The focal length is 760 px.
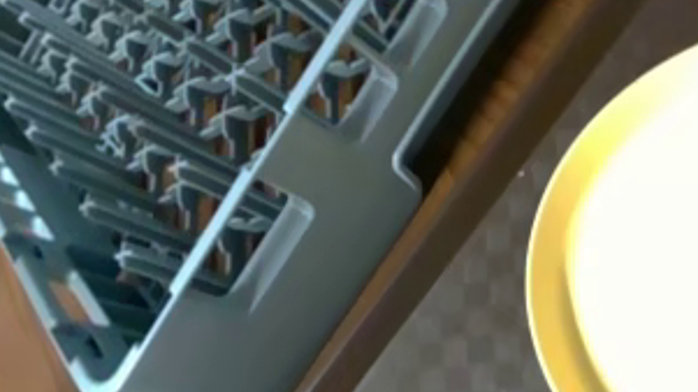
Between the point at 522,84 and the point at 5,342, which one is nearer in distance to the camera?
the point at 522,84

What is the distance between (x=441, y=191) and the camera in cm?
38.3

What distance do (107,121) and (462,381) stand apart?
0.359 metres

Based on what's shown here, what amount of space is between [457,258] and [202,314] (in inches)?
4.79

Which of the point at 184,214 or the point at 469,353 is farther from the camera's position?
the point at 184,214

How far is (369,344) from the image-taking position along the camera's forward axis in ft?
1.227

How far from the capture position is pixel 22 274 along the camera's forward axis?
1.360 ft

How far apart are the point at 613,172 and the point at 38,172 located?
1.371ft

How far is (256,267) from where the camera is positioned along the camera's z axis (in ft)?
1.155

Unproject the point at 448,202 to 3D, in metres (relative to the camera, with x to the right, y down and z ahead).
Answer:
(0.047, 0.003, 0.371)

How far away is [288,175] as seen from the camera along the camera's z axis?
1.088ft

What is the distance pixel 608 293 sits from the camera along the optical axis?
0.314 metres

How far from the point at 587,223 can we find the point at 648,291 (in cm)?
3.6

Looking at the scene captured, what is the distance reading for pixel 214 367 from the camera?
356 mm

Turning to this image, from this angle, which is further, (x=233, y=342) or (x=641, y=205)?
(x=233, y=342)

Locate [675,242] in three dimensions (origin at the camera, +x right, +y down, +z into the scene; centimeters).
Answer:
(12.5, 1.8, 30.6)

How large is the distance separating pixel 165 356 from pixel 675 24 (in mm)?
265

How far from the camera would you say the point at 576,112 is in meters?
0.352

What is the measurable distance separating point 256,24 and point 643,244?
28.9 centimetres

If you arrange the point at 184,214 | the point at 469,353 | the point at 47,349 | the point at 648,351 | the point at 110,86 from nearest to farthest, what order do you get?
the point at 648,351
the point at 469,353
the point at 110,86
the point at 184,214
the point at 47,349

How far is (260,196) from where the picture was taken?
0.342 metres

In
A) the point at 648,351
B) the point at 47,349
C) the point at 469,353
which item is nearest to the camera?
the point at 648,351

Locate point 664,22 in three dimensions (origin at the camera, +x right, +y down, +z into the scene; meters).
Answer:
(0.135, -0.075, 0.342)
